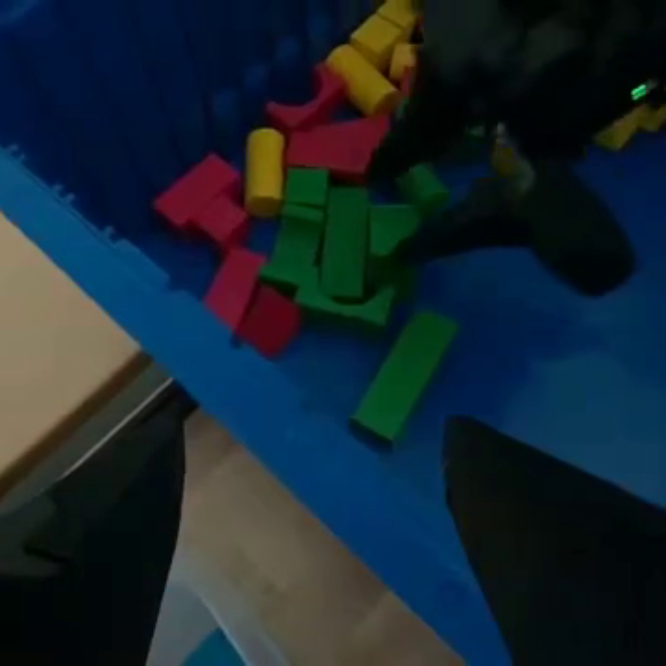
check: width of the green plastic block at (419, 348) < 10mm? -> No
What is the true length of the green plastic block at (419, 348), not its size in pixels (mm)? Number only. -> 87
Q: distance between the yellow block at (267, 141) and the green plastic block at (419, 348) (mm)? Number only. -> 193
